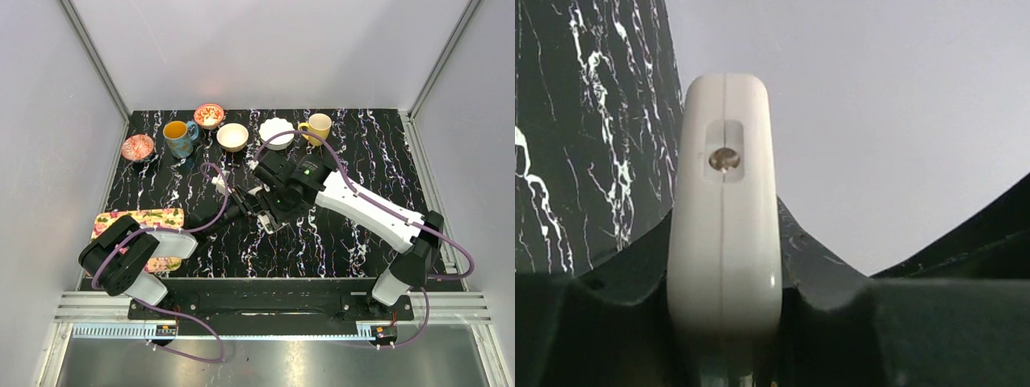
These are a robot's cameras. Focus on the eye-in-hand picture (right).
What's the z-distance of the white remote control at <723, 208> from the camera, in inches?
roughly 2.7 inches
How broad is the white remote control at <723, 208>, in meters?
roughly 0.016 meters
